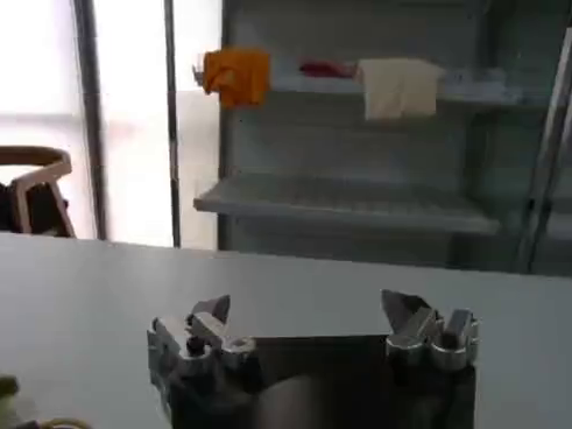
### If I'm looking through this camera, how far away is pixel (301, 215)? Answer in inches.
about 44.7 inches

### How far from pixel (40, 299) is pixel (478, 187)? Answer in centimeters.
about 136.0 centimeters

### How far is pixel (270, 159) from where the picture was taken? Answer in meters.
about 1.499 meters

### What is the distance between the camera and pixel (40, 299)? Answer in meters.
about 0.461 meters

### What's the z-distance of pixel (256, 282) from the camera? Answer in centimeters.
about 52.4 centimeters

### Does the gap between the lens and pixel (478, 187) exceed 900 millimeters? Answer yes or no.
yes

